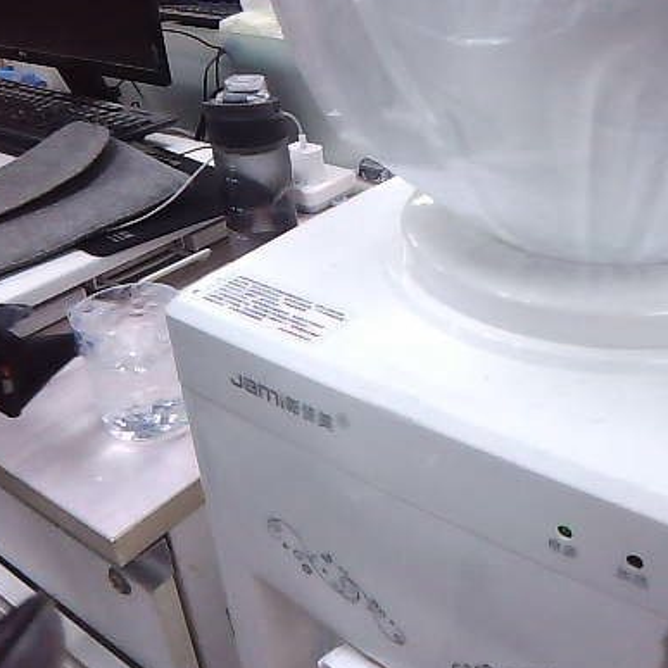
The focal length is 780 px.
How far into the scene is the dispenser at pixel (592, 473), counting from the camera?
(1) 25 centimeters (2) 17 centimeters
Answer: 1
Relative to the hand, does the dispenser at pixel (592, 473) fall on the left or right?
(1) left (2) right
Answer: 2
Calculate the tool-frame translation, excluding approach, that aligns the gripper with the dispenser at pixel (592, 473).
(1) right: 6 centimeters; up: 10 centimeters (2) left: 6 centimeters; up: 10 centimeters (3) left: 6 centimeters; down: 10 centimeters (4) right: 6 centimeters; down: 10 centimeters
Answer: 4
